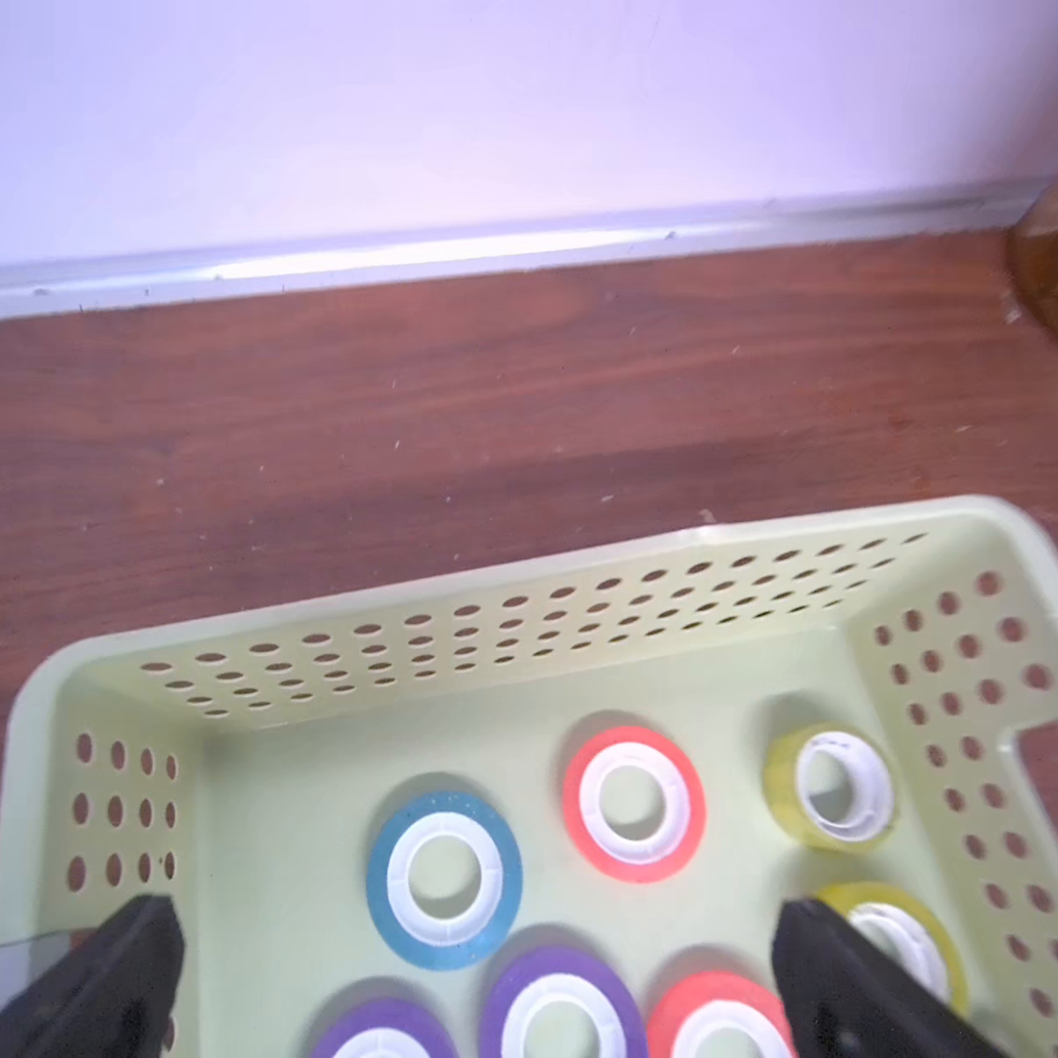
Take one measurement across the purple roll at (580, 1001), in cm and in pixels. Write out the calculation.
True size ≈ 4.9 cm
Edge pixels: (486, 1001), (634, 1001)
Size in the image = 634 − 486 = 148 px
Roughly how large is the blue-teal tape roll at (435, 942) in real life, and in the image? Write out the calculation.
True size ≈ 5.3 cm
Edge pixels: (367, 880), (522, 880)
Size in the image = 522 − 367 = 155 px
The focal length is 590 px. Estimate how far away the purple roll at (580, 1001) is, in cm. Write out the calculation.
Depth = focal length × true size / size in the image = 590 × 4.9 / 148 = 19.5 cm
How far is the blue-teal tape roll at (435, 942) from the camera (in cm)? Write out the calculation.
Depth = focal length × true size / size in the image = 590 × 5.3 / 155 = 20.2 cm
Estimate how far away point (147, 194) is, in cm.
29.6
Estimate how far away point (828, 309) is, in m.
0.325
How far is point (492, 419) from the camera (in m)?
0.294
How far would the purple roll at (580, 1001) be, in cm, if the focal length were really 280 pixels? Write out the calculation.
Depth = focal length × true size / size in the image = 280 × 4.9 / 148 = 9.3 cm
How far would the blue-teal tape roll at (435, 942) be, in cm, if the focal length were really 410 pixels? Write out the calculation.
Depth = focal length × true size / size in the image = 410 × 5.3 / 155 = 14.0 cm
